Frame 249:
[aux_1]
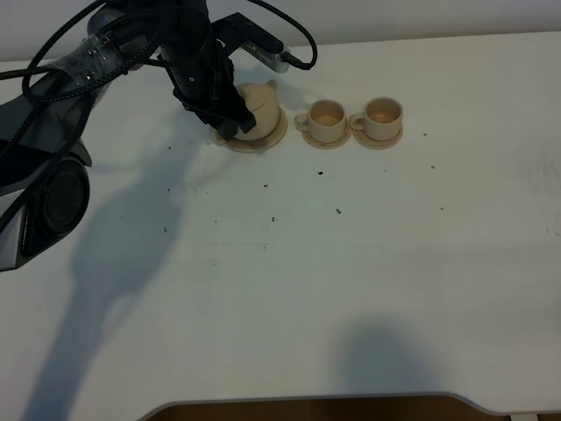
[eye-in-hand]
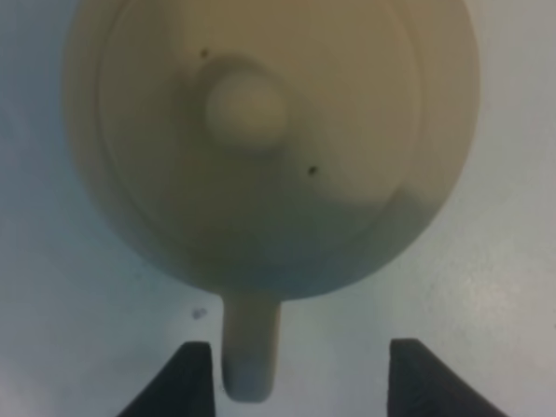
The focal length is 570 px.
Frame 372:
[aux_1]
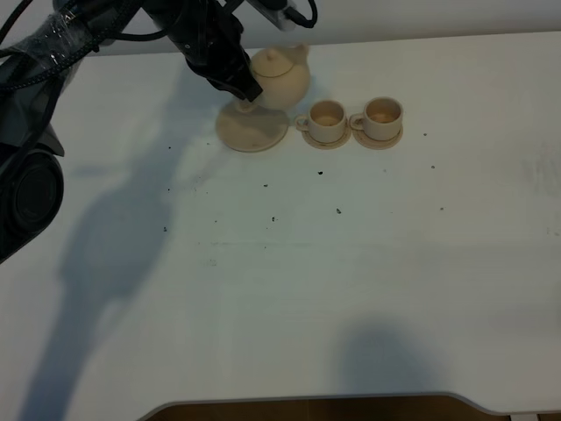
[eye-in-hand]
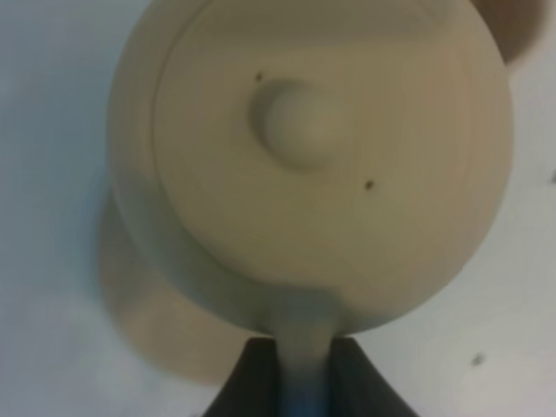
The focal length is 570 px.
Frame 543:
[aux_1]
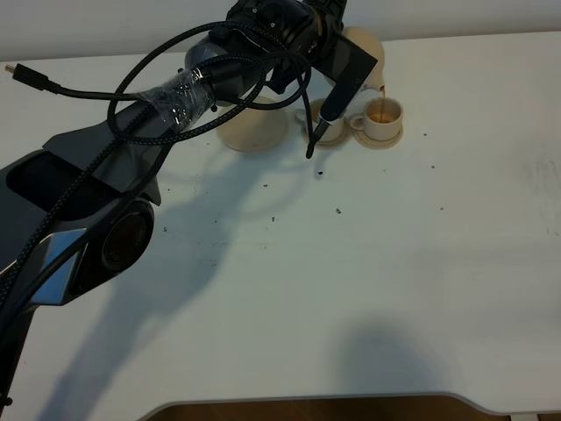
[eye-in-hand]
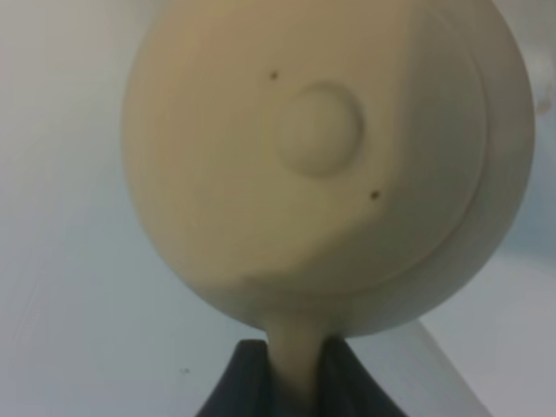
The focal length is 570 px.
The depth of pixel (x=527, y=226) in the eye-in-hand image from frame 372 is 255 millimeters.
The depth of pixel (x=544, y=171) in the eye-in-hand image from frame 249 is 171 millimeters.
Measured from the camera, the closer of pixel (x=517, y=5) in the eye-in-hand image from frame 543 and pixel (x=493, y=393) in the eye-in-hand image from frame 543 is pixel (x=517, y=5) in the eye-in-hand image from frame 543.
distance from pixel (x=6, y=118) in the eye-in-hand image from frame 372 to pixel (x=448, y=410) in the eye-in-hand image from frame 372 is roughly 225 millimeters
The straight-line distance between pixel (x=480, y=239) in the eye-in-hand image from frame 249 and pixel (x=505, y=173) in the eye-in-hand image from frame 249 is 22 millimeters.
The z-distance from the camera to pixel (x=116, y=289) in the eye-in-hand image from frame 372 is 229 millimeters.
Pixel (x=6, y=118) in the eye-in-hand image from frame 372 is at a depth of 226 millimeters.
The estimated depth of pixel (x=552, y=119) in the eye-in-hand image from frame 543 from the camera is 223 millimeters.
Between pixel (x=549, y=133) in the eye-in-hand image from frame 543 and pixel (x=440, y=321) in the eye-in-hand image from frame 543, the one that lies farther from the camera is pixel (x=440, y=321) in the eye-in-hand image from frame 543.
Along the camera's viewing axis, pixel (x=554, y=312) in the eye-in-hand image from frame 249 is 185 millimeters out.
